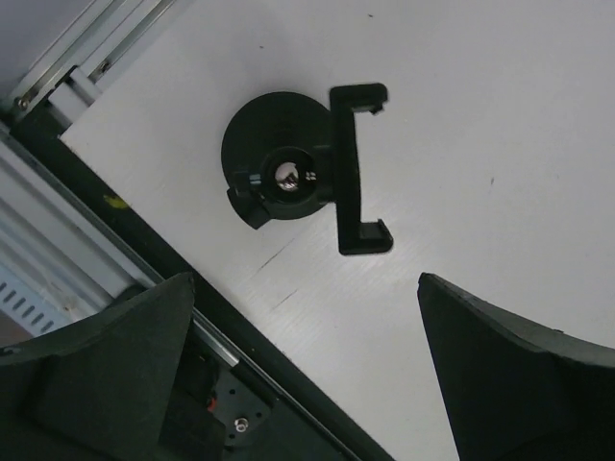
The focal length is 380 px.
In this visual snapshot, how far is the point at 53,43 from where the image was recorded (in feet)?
1.090

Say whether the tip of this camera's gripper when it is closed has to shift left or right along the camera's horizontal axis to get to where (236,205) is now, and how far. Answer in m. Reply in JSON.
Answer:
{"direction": "left", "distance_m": 0.037}

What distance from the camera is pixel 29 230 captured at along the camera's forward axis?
34.8 cm

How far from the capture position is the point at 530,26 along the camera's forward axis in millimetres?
325

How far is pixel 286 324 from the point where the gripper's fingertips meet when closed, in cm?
24.7

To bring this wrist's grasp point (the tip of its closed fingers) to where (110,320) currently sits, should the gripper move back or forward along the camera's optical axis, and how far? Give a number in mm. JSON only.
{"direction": "back", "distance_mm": 55}

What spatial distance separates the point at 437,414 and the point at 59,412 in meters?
0.435

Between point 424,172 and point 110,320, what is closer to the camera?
point 110,320

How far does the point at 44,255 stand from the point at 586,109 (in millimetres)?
526

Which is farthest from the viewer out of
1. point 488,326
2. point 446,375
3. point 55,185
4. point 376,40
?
point 55,185

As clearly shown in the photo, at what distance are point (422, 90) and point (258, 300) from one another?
0.250 meters

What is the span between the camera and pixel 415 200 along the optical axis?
14.12 inches

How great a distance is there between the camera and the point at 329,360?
398 mm

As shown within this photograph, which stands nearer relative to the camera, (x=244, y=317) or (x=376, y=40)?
(x=376, y=40)

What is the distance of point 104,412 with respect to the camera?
0.277 feet

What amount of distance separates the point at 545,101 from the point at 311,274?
0.883 ft

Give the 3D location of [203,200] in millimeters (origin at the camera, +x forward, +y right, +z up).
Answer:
(350, -99, 34)

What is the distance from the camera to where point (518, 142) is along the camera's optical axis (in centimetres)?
35.0

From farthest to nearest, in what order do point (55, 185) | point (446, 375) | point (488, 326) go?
point (55, 185) → point (446, 375) → point (488, 326)

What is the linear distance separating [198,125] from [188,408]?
0.234 m

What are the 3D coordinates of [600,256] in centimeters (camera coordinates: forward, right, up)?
(38.3, 29.8, -2.1)

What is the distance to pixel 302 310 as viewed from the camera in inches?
15.04

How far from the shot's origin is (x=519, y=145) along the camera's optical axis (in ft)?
1.149

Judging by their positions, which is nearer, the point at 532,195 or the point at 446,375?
the point at 446,375

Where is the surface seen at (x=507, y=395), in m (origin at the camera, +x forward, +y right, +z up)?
(0.081, 0.043, -0.035)

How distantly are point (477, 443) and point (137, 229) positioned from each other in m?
0.342

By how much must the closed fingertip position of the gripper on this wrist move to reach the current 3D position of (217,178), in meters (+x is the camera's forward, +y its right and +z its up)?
(0.196, -0.082, 0.071)
